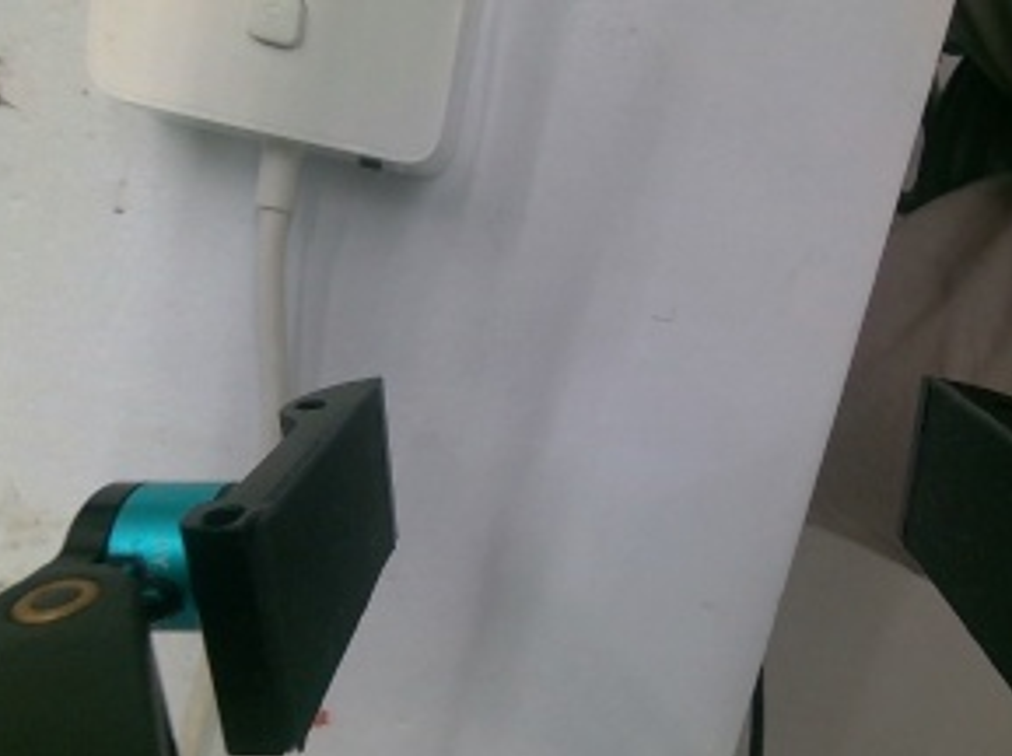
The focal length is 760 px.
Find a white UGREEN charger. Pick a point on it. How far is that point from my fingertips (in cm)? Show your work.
Where the fingertips would meet: pixel (650, 463), depth ≈ 11.2 cm
White UGREEN charger: pixel (330, 75), depth ≈ 18.2 cm
Forward = object depth − fingertip depth = 18.2 − 11.2 = 7.0 cm
Right of the fingertips ≈ -7.0 cm
Down from the fingertips ≈ -9.0 cm
Total distance = √(forward² + right² + down²) = √(7.0² + (-7.0)² + (-9.0)²) = 13.4 cm
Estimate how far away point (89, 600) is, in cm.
6.6
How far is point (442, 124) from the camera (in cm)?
18.6
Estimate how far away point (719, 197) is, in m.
0.223
